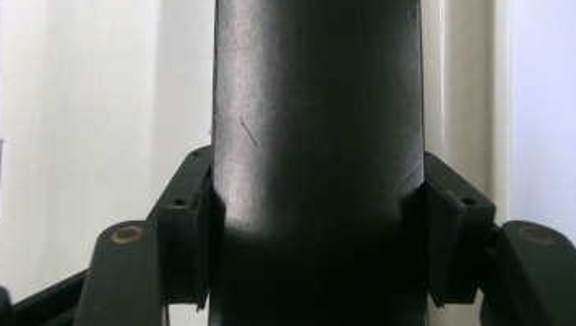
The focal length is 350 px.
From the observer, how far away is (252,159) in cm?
7.9

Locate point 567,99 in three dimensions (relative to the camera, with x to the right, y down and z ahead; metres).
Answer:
(0.107, -0.024, 0.139)

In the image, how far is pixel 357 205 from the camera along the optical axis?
0.262 feet

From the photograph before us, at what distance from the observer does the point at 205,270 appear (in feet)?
0.260

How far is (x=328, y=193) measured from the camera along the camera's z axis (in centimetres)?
7.9

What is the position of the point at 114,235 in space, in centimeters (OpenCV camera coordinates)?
(-3.3, 1.4, 6.5)

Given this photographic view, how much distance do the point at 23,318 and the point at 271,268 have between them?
0.046m

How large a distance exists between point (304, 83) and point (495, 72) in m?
0.100

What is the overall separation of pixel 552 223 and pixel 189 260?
0.139 metres

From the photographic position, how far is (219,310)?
80 millimetres

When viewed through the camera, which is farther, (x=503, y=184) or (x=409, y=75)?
(x=503, y=184)

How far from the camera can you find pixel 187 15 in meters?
0.143

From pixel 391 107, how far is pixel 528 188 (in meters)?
0.094

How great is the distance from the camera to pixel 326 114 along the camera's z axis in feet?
0.259

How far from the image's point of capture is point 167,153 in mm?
144

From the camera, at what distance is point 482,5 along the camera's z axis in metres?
0.140

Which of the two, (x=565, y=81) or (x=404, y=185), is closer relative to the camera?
(x=404, y=185)

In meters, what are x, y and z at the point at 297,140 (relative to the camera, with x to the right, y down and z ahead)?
(0.002, -0.005, 0.079)

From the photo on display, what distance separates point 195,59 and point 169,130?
3.2 centimetres

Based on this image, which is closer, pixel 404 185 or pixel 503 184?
pixel 404 185

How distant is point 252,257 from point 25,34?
148mm
